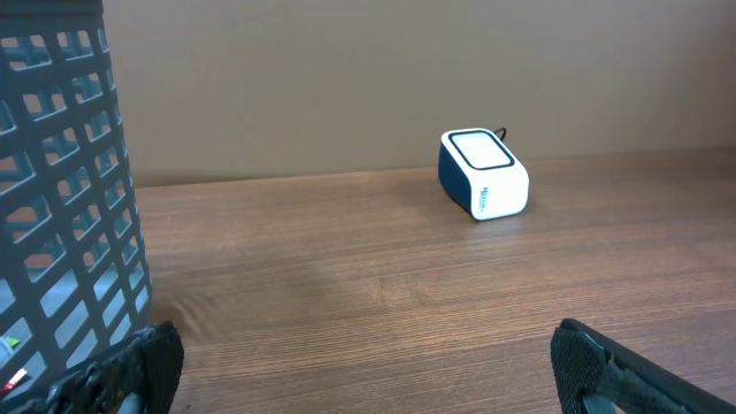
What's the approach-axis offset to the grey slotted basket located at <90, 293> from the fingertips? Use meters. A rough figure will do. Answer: 0.11m.
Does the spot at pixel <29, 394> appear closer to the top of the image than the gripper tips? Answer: No.
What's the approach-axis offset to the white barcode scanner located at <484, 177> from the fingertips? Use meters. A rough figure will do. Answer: 0.37m.
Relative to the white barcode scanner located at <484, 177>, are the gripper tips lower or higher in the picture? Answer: Lower.
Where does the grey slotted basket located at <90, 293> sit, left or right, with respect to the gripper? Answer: Left.
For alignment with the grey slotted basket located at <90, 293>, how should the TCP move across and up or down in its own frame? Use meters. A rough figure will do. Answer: Left: 0.17m and down: 0.07m.
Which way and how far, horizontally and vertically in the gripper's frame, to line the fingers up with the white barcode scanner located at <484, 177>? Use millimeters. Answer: Right: 148mm and down: 102mm.
